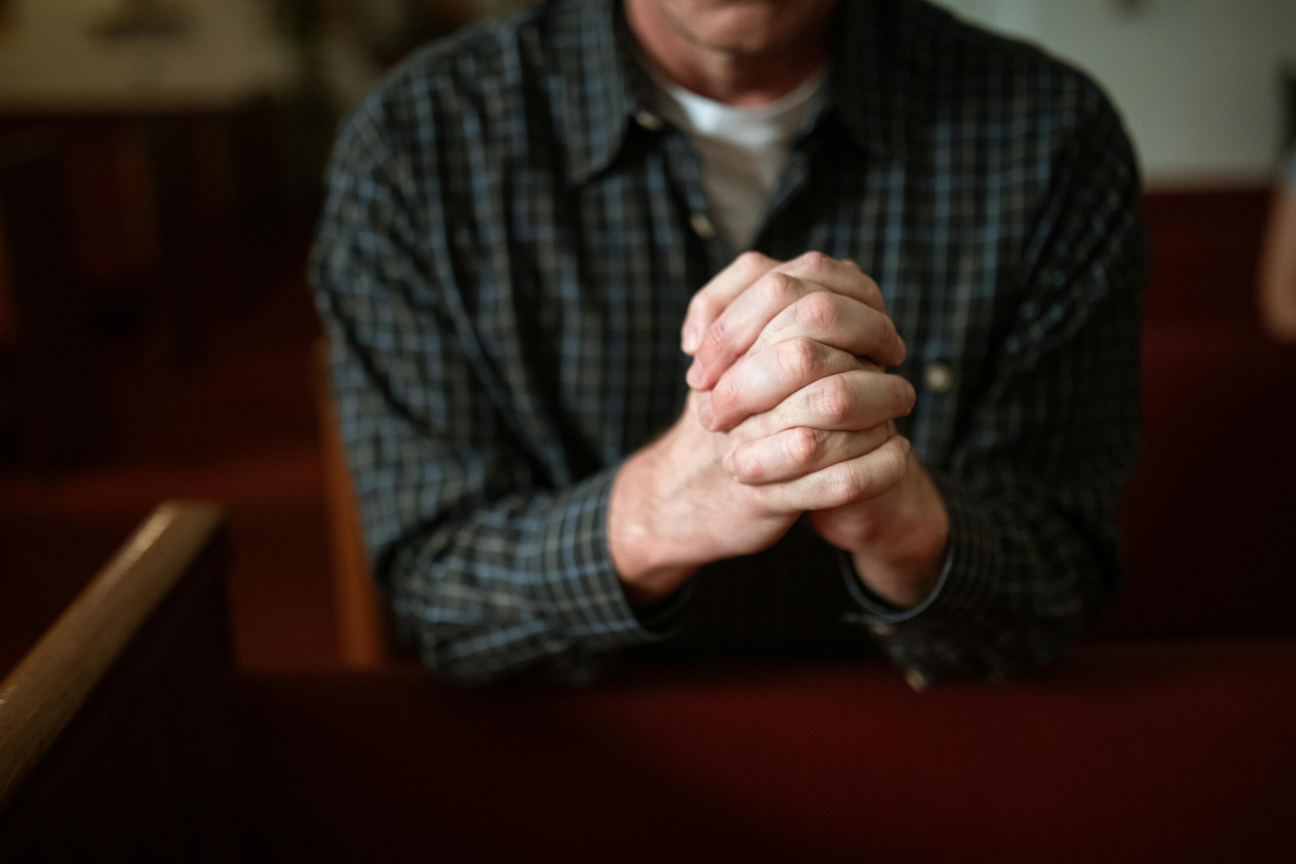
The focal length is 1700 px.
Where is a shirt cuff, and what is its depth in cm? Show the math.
Location: (595, 575)
Edges: (561, 499), (628, 645)
Size in the image = √((628 − 561)² + (645 − 499)²) = 161 px
Real size ≈ 8.5 cm
Depth = focal length × real size / size in the image = 1700 × 8.5 / 161 = 89.8 cm
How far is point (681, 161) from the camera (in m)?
1.007
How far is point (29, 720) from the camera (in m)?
0.729
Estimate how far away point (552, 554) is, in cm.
90.4
